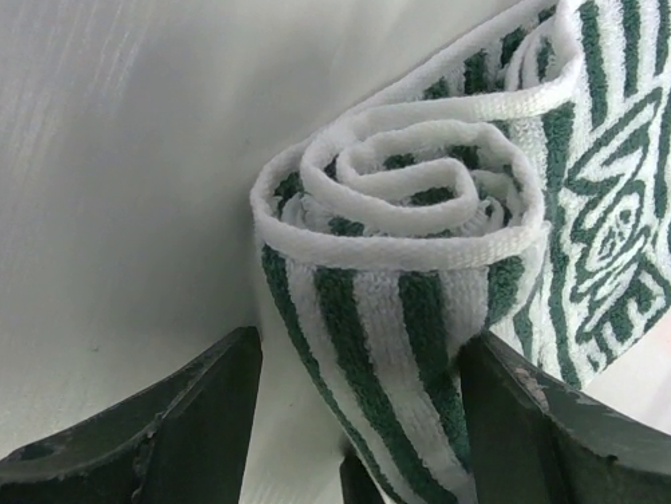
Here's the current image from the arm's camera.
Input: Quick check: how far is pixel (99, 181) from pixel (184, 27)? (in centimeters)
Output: 3
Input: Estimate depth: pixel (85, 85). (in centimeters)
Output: 10
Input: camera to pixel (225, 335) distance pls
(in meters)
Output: 0.14
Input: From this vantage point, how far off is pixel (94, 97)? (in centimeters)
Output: 10
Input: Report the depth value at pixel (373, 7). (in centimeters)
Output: 13
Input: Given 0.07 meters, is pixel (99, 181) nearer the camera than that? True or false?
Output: false
